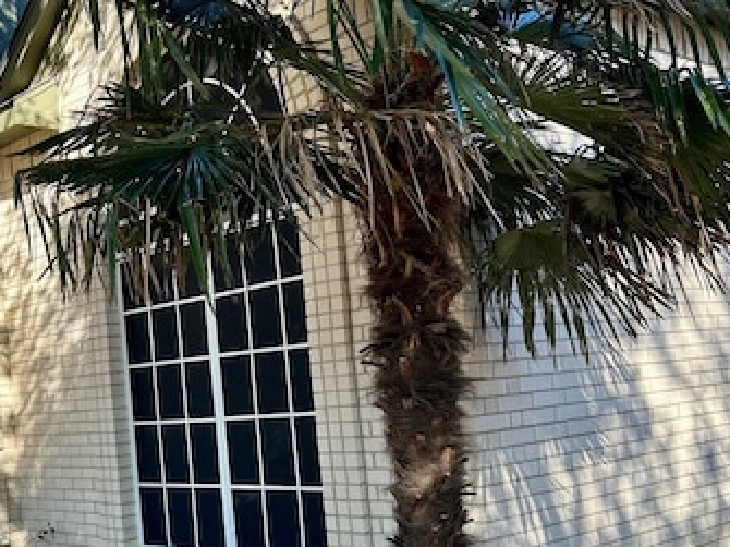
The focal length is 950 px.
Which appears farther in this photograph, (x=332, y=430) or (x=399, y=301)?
(x=332, y=430)

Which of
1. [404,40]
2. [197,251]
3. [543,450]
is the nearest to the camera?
[197,251]

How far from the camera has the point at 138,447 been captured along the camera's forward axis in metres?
7.48

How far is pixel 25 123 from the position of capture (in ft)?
25.2

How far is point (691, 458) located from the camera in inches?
269

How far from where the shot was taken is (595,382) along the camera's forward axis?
6144 mm

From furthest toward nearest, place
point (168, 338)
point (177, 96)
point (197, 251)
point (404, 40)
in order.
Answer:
point (168, 338) > point (177, 96) > point (404, 40) > point (197, 251)

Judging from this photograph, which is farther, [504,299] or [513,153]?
[504,299]

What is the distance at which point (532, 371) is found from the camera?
18.8 feet

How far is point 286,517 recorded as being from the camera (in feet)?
20.7

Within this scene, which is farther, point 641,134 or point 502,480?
point 502,480

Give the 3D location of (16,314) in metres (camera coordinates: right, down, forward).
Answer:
(-3.22, 0.37, 8.45)

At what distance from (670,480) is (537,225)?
2822mm

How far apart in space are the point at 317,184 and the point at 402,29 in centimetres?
73

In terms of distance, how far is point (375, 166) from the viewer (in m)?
4.16

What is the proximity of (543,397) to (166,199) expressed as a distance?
2.94 m

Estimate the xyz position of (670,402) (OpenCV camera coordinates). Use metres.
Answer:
(2.04, 0.88, 6.73)

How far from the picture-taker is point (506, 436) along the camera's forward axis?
18.0 feet

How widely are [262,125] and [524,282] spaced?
152cm

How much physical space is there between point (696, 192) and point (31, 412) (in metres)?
6.24

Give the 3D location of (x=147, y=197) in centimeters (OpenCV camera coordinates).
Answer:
(-87, -31, 374)

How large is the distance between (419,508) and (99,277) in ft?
13.6

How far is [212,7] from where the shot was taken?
4.38 meters
